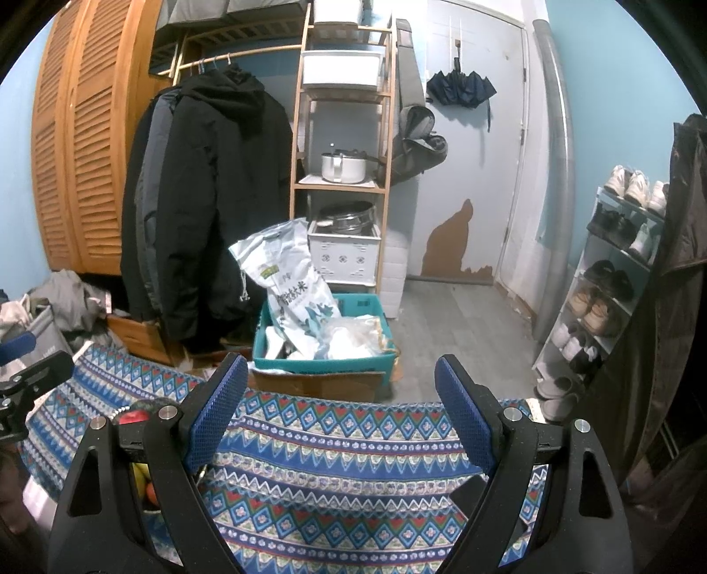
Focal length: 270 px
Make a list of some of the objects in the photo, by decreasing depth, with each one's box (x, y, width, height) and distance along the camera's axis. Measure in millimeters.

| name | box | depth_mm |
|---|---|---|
| black umbrella | [427, 57, 70, 75] | 1065 |
| shoe | [551, 323, 28, 28] | 865 |
| teal plastic bin | [253, 294, 143, 101] | 856 |
| white storage box | [308, 222, 73, 65] | 846 |
| white cooking pot | [322, 150, 44, 35] | 782 |
| white plastic rice bag | [229, 219, 112, 141] | 676 |
| black hooded jacket | [156, 65, 136, 275] | 619 |
| white storage box | [303, 50, 80, 40] | 575 |

